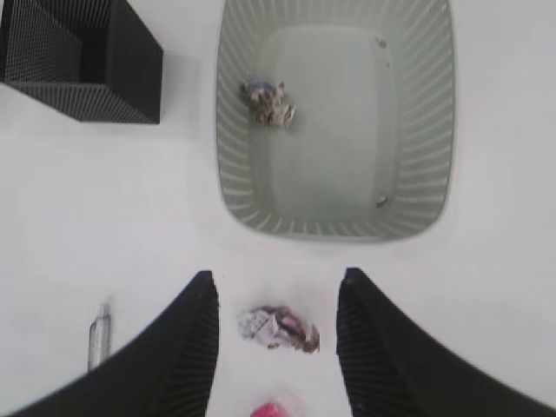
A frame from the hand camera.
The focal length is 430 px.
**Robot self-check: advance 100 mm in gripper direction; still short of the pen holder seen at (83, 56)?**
Yes.

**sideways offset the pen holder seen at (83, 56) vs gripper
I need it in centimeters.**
left: 16.2

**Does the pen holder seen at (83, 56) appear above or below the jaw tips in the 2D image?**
Above.

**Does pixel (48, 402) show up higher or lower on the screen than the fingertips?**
Lower.

